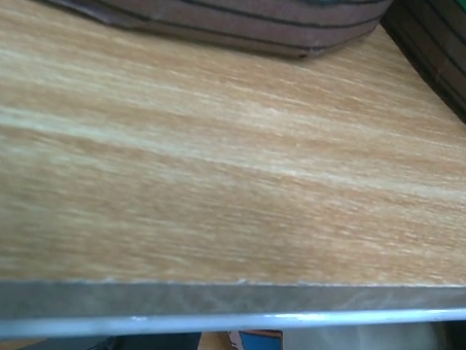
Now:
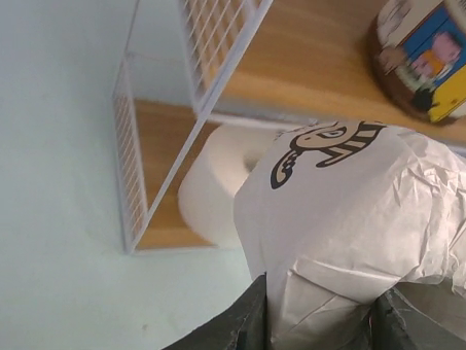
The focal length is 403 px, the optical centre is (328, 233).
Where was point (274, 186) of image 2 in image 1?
moved
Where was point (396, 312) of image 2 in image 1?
on the gripper
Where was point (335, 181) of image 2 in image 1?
moved
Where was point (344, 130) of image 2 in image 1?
moved
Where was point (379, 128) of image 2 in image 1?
moved
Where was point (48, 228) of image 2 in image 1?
out of view
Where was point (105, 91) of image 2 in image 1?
out of view
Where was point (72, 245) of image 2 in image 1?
out of view
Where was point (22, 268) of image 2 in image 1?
out of view
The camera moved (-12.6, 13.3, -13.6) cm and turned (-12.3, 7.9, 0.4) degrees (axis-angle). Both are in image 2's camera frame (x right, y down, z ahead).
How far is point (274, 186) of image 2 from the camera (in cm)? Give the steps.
In image 1: it moved, so can't triangulate
Depth ≈ 14.4 cm
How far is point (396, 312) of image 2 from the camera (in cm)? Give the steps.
In image 1: it moves with the camera, so can't triangulate
Depth ≈ 10.3 cm
